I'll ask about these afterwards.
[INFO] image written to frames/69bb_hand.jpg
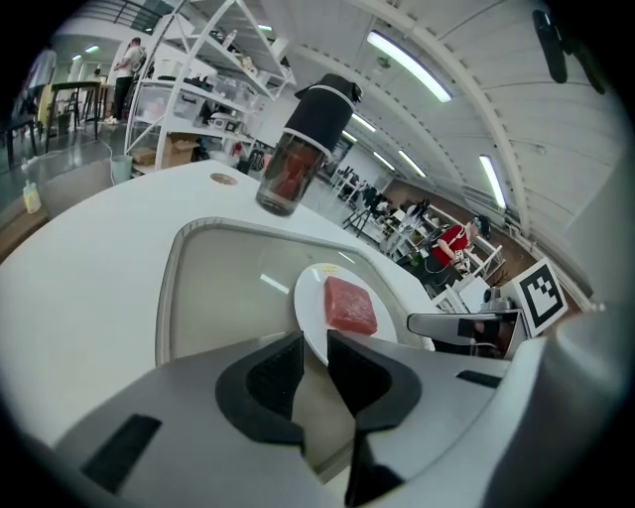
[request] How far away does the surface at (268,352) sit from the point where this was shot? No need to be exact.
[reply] Roughly 3 inches from the viewpoint.
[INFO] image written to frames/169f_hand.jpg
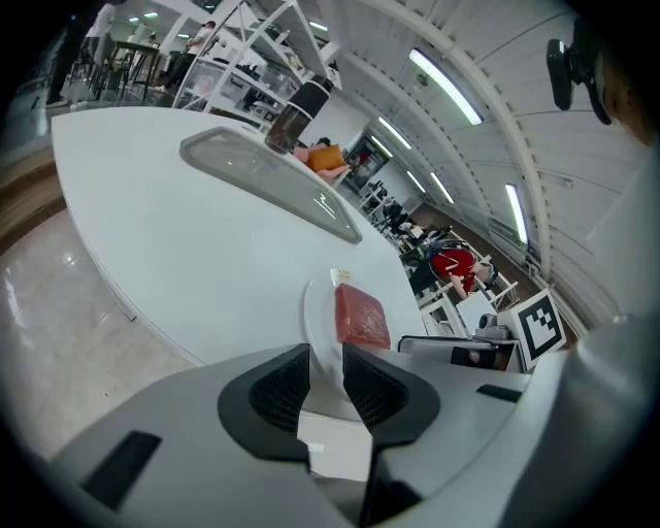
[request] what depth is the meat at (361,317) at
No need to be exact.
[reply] 6 inches, roughly.
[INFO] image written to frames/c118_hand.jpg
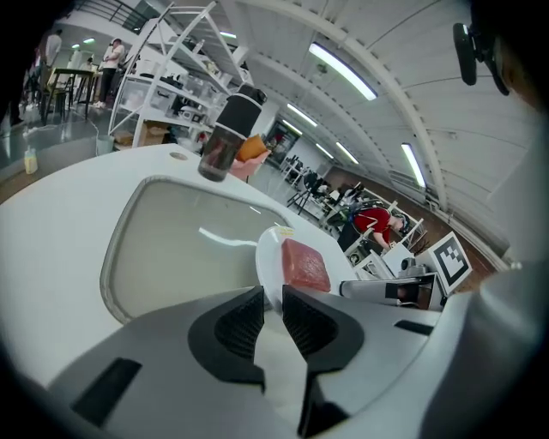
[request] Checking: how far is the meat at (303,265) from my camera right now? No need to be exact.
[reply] 5 inches from the camera.
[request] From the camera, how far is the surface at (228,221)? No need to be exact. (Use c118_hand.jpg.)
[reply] Maybe 10 inches.
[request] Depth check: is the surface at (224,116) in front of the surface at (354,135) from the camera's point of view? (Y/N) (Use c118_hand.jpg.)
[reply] Y.
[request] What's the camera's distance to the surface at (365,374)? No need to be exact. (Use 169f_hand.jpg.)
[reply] It's about 3 inches away.
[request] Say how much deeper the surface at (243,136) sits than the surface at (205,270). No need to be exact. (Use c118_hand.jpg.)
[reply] The surface at (243,136) is 5 inches farther back.
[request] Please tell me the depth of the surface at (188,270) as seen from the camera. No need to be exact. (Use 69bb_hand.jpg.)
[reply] Around 4 inches.
